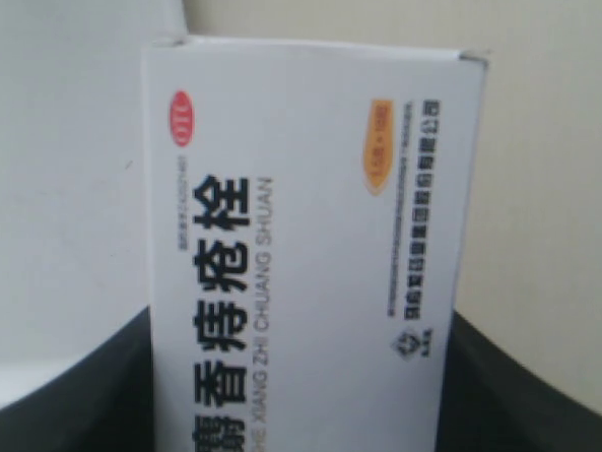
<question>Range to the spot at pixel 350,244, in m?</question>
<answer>0.086 m</answer>
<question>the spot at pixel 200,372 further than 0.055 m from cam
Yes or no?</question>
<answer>yes</answer>
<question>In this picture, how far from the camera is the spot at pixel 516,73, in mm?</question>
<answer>182 mm</answer>
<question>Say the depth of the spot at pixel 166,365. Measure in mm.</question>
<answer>91 mm</answer>
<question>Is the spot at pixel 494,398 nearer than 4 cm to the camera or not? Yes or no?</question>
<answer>no</answer>
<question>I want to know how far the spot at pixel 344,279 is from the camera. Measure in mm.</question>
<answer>88 mm</answer>
